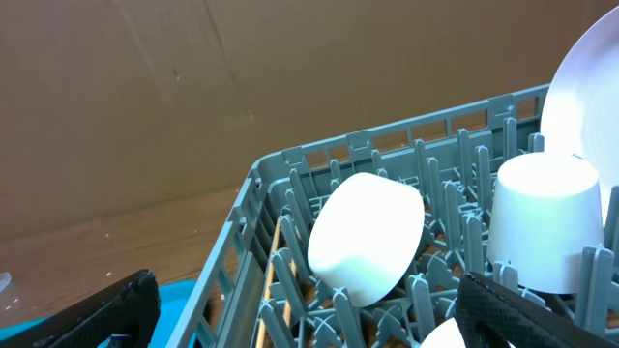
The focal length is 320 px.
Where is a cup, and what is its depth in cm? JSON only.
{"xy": [546, 211], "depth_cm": 20.4}
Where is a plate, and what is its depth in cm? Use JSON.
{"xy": [578, 127], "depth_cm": 29.9}
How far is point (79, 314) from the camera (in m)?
0.07
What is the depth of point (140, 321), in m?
0.09
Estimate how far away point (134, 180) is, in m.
0.67
